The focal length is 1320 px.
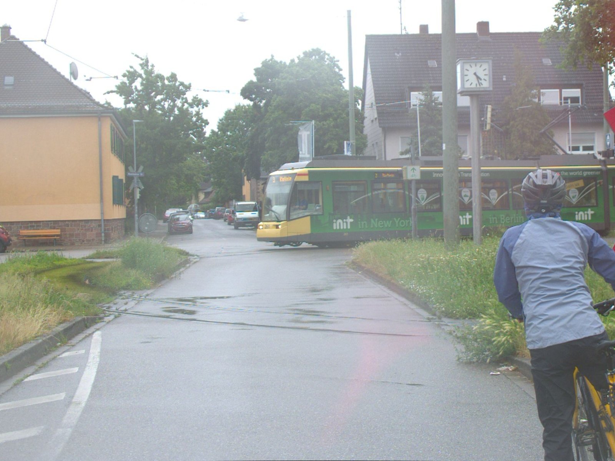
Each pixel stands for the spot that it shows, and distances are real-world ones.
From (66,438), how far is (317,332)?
269 inches

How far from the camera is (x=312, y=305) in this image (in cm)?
1962

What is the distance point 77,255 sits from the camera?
3815 centimetres

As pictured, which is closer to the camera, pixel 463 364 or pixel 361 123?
pixel 463 364

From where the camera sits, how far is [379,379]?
11.2m

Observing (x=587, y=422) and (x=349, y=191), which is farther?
(x=349, y=191)

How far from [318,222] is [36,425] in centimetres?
3973

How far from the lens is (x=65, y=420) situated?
9278mm

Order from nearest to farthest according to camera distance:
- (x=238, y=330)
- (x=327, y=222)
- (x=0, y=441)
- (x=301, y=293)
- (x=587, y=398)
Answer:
1. (x=587, y=398)
2. (x=0, y=441)
3. (x=238, y=330)
4. (x=301, y=293)
5. (x=327, y=222)

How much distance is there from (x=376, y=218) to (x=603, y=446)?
1725 inches

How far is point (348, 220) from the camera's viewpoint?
49123mm

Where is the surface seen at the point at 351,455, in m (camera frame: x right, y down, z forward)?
(0.27, 1.37, 8.07)

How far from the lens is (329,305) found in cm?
1974

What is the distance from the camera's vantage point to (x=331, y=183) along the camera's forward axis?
48969 millimetres

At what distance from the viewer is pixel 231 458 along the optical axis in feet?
26.3

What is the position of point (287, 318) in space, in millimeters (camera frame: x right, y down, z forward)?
(-266, 1170, 17700)

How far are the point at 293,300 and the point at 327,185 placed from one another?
93.0ft

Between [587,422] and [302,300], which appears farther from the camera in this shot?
[302,300]

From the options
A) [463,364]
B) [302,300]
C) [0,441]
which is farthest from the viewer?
[302,300]

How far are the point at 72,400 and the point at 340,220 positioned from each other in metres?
38.7

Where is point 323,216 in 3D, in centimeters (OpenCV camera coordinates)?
(57, -52, 4874)

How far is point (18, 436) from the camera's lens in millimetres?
8743

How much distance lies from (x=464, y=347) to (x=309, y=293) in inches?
422
